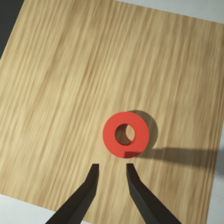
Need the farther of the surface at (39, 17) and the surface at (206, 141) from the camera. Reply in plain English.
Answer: The more distant is the surface at (39, 17).
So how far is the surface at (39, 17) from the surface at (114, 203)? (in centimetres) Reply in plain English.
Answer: Close to 34.2 centimeters.
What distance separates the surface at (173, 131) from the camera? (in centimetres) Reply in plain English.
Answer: The surface at (173, 131) sits about 19.7 centimeters away.
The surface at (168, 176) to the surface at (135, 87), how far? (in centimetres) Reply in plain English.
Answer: I'd say 14.9 centimeters.
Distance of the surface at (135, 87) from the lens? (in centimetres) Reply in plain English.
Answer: It's about 20.8 centimeters away.
